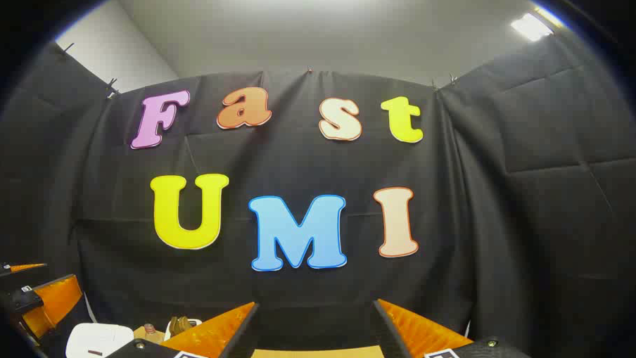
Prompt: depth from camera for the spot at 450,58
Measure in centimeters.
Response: 173.3 centimeters

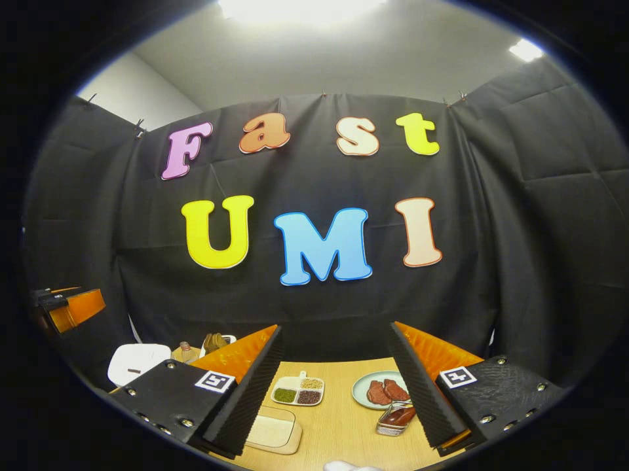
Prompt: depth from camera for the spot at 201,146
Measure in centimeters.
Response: 84.2 centimeters

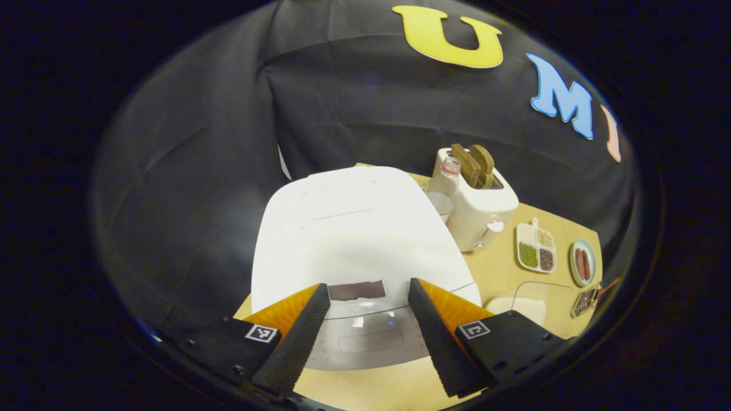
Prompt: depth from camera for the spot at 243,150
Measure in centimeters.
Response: 43.7 centimeters

